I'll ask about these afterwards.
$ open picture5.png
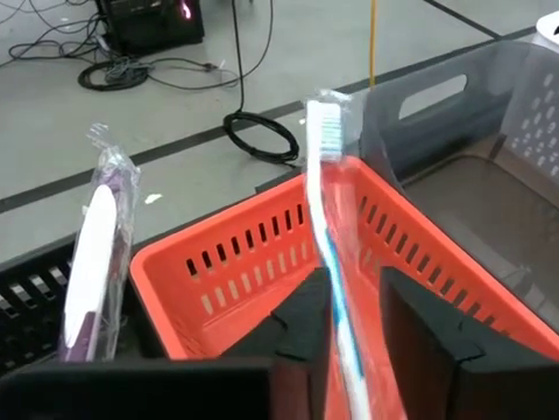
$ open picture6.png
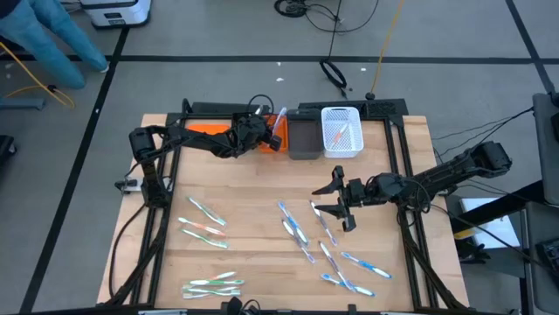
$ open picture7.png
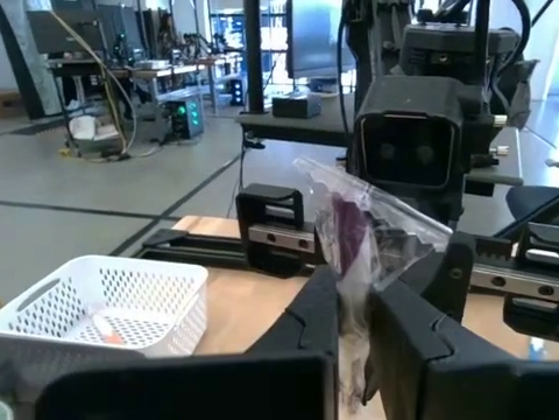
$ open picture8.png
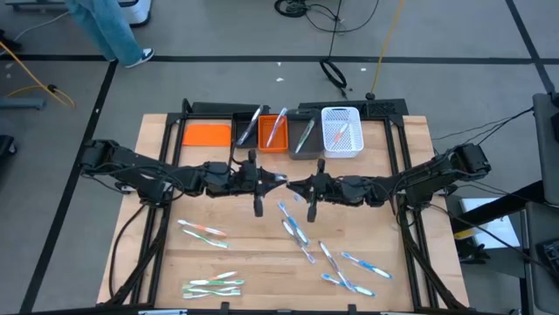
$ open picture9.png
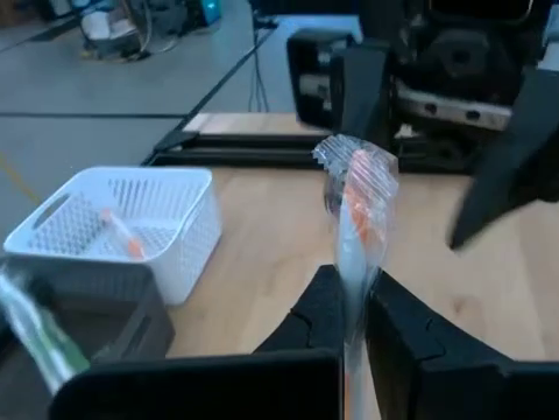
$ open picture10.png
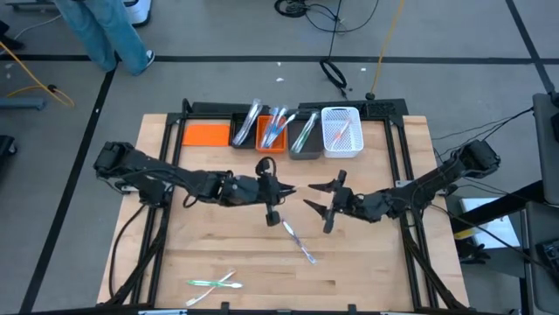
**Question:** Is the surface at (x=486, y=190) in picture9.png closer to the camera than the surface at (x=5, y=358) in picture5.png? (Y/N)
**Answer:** Y

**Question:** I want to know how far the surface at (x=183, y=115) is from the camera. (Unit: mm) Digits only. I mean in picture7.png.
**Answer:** 4793

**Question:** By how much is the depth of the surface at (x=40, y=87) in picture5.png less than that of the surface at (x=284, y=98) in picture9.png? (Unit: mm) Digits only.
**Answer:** 839

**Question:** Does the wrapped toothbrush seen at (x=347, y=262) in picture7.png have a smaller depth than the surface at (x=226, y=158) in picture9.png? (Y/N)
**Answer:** Y

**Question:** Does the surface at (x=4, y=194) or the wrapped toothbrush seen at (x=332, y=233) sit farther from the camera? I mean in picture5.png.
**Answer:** surface at (x=4, y=194)

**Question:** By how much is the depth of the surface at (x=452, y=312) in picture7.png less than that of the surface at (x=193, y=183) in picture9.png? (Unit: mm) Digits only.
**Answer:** 306

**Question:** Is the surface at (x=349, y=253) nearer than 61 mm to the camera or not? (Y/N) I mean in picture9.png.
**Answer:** N

